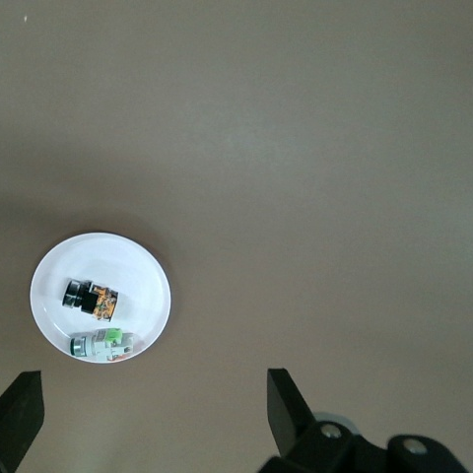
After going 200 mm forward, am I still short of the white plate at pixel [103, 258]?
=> yes
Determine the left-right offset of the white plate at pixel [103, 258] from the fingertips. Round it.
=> left by 9 cm
